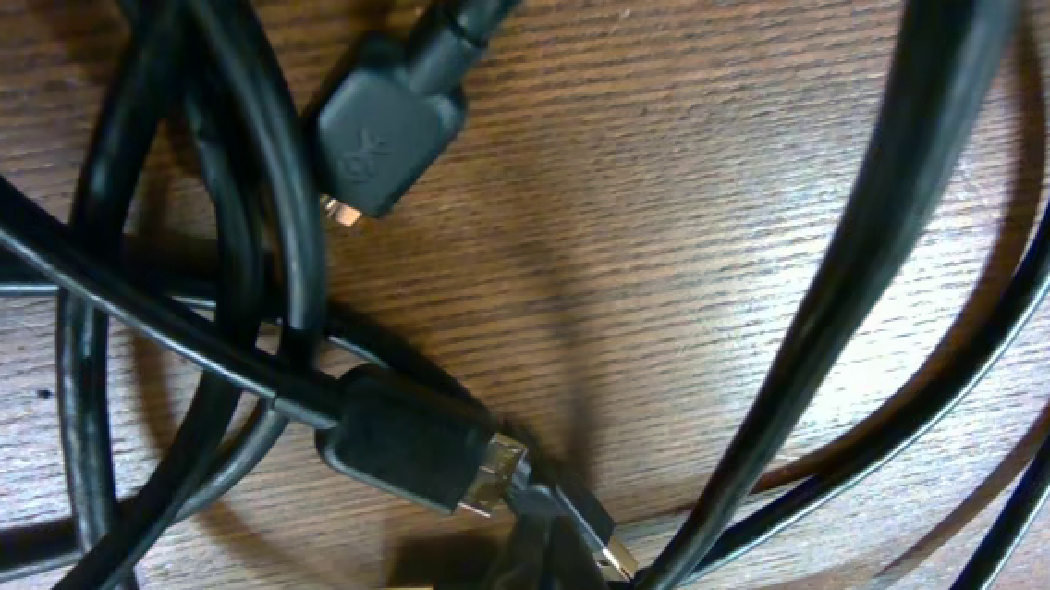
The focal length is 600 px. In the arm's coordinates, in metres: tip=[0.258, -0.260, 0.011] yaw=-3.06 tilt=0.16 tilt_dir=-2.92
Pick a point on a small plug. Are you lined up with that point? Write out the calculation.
Small plug: pixel (385, 117)
Where the gripper would land: (541, 496)
Gap right in the image ≈ -0.020 m
Gap up in the image ≈ 0.064 m
Image right, in the arm's axes = (cos(yaw), sin(yaw)) = (cos(-3.06), sin(-3.06)) = (-0.997, -0.082)
Image up, in the arm's axes = (-sin(yaw), cos(yaw)) = (0.082, -0.997)
Move = gap right × image right + gap up × image up = -0.020 × (-0.997, -0.082) + 0.064 × (0.082, -0.997) = (0.025, -0.062) m
New position = tip + move = (0.258, -0.260) + (0.025, -0.062) = (0.283, -0.322) m
Distance to move = √(0.025² + (-0.062)²) = 0.067 m
Lined up (within 0.02 m)? 0.067 ≥ 0.02, so no
